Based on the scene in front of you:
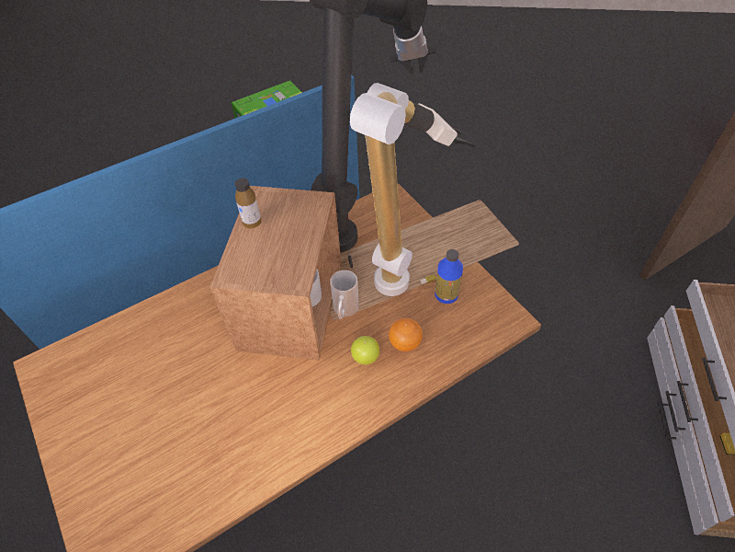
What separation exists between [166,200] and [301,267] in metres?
0.64

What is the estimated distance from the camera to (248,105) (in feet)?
8.84

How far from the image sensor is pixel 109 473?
120.7cm

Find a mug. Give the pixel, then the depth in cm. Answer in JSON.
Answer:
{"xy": [344, 298], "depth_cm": 138.1}

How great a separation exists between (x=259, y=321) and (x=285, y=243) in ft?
0.61

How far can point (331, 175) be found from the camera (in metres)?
1.39

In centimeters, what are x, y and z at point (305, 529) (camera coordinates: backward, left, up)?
(-188.9, 21.1, -86.0)

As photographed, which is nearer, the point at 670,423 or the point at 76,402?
the point at 76,402

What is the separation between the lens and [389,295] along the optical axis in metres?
1.48

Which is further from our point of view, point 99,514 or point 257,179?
point 257,179

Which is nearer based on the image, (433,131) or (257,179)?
(433,131)

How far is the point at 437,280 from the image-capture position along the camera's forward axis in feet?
4.65

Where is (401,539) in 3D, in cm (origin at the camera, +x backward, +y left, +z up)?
(-186.2, -11.2, -88.2)

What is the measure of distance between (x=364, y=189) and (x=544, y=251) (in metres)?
0.96

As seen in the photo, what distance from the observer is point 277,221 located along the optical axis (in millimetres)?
1293

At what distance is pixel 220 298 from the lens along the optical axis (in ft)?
3.96

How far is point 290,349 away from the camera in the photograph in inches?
52.79

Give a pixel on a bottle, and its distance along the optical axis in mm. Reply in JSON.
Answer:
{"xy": [247, 204], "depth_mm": 1222}

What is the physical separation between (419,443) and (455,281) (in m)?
0.91
